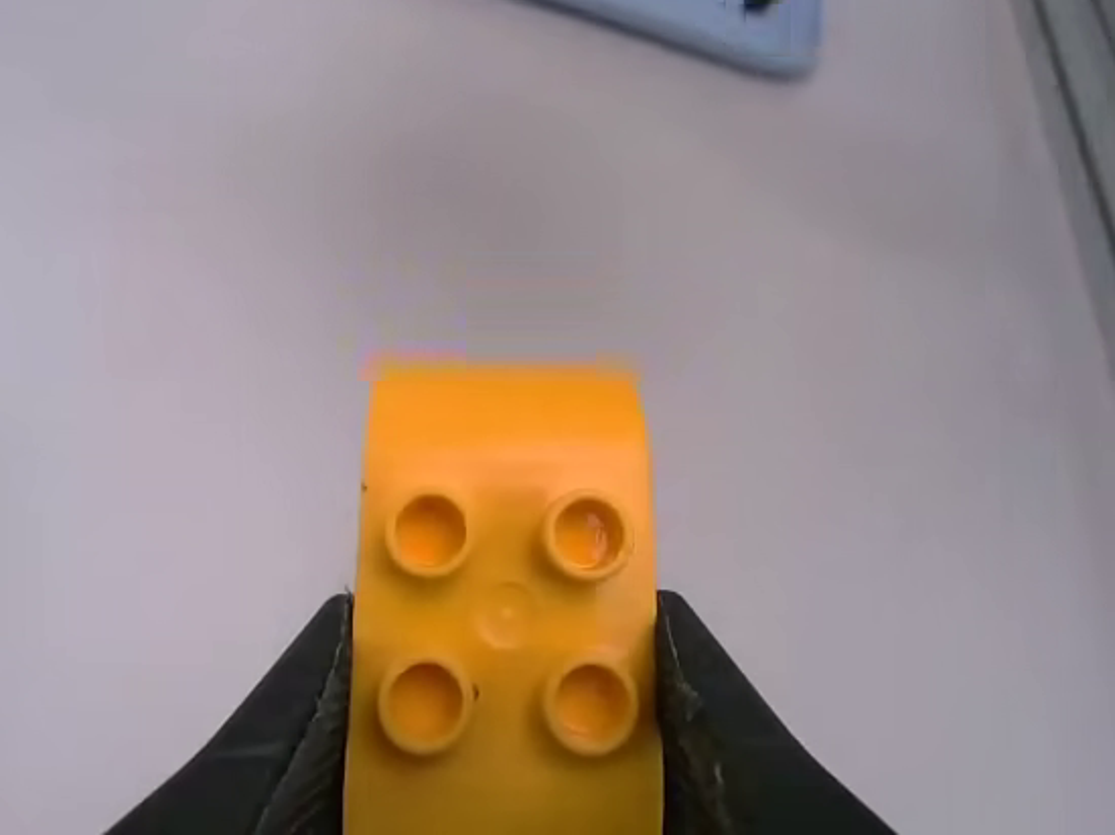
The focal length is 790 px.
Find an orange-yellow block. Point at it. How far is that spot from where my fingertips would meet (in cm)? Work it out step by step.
Where the fingertips would meet: pixel (487, 643), depth ~ 9.5 cm
Orange-yellow block: pixel (503, 596), depth ~ 8.2 cm
Forward = object depth - fingertip depth = 8.2 - 9.5 = -1.3 cm
Right of the fingertips ~ 0.2 cm
Down from the fingertips ~ -0.9 cm
Total distance = sqrt(forward**2 + right**2 + down**2) = sqrt((-1.3)**2 + 0.2**2 + (-0.9)**2) = 1.6 cm
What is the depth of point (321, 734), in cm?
7.3
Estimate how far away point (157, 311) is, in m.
0.288
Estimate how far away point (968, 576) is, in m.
0.284
